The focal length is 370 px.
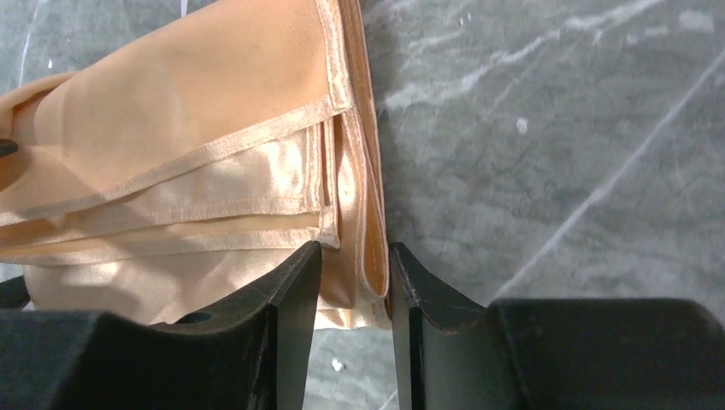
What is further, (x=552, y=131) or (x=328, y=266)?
(x=328, y=266)

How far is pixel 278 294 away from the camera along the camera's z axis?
0.092 meters

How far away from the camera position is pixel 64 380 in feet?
0.102

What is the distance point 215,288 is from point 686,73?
0.674 feet

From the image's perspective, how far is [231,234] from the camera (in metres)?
0.173

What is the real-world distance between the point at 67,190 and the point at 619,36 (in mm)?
271

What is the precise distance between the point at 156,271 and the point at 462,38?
0.190 m

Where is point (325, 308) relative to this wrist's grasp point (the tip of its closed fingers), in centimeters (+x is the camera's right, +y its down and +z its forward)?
(-1.3, 2.7, 1.1)

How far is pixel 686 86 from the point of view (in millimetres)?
112

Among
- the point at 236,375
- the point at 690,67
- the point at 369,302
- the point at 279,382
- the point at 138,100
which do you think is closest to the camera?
the point at 236,375

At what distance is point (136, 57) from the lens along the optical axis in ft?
0.539

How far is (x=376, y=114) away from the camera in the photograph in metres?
0.149

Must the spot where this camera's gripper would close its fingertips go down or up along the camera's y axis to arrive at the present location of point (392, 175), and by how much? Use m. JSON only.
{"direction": "up", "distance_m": 0.030}

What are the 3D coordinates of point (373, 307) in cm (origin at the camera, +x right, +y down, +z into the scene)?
(0.2, 4.4, 15.7)

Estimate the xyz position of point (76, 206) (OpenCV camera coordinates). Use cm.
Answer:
(-16.5, 0.2, 20.7)

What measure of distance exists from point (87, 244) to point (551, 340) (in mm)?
253

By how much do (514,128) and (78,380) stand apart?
0.132m

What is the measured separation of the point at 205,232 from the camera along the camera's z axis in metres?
0.181

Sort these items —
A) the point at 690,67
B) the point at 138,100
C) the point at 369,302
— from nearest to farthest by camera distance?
the point at 690,67
the point at 369,302
the point at 138,100

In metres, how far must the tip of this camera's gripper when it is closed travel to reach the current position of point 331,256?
0.011

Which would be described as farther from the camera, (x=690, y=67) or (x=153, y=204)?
(x=153, y=204)

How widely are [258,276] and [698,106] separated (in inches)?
6.94

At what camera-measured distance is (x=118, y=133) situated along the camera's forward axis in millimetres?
186

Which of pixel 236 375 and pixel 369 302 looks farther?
pixel 369 302

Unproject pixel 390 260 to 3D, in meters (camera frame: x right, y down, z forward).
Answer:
(0.008, 0.022, 0.143)

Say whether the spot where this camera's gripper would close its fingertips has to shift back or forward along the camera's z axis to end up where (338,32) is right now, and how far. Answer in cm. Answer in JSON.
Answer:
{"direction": "back", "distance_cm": 2.3}

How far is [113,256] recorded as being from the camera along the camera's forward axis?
0.678ft
